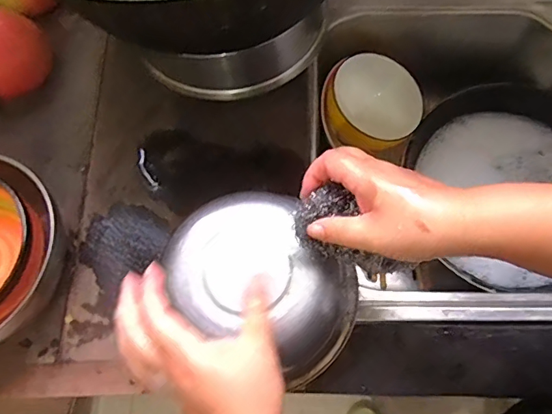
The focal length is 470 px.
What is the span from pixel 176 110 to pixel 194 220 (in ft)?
0.57

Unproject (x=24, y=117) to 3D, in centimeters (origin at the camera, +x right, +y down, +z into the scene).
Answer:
(-27.3, -9.8, 53.8)

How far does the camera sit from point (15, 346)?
445mm

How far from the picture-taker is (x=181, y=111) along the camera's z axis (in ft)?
1.72

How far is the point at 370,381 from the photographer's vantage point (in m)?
0.44

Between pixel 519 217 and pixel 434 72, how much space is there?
20.76 inches

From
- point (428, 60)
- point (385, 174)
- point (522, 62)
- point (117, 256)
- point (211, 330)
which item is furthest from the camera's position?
point (428, 60)

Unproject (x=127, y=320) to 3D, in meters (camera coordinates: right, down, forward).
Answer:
(-0.103, 0.079, 0.337)

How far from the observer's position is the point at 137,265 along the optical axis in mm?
469

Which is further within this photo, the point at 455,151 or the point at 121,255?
the point at 455,151

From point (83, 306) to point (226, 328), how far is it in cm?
17.2

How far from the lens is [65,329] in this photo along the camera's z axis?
450mm

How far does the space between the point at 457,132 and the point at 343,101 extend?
0.573 feet

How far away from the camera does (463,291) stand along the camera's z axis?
0.48 m

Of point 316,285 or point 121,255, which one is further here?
point 121,255

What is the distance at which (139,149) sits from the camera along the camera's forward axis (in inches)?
20.29

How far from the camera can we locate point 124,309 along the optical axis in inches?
13.54

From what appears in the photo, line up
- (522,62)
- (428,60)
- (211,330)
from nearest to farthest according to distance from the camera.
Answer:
(211,330)
(522,62)
(428,60)

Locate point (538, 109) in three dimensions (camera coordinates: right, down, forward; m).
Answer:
(0.381, -0.141, 0.660)

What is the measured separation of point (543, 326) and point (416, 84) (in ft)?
1.19

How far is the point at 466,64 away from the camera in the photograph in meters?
0.71

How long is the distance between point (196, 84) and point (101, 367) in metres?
0.30

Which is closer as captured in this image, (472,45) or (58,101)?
(58,101)
